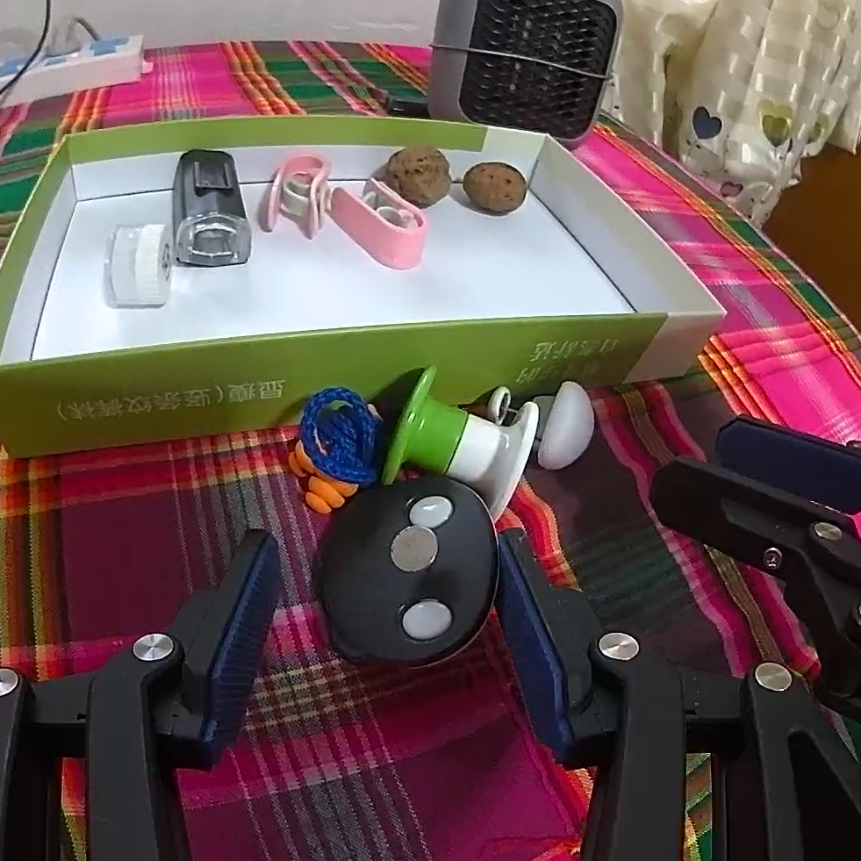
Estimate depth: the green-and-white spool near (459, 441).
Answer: approximately 12.8cm
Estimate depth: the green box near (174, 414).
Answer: approximately 13.0cm
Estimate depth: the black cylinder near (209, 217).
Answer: approximately 17.4cm
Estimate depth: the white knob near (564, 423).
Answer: approximately 13.9cm
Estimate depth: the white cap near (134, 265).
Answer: approximately 15.1cm
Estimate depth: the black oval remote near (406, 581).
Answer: approximately 10.8cm
